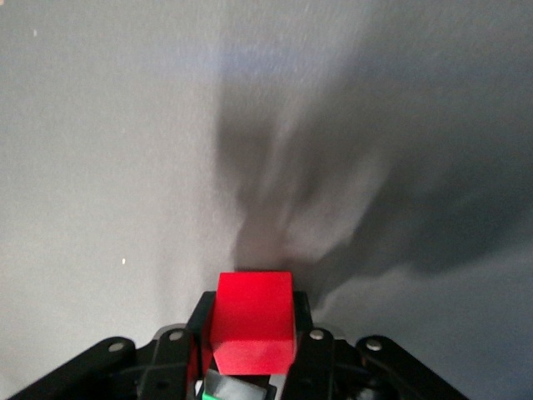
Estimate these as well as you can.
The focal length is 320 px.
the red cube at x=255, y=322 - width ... 3.5 centimeters
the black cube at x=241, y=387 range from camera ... 15.1 centimeters
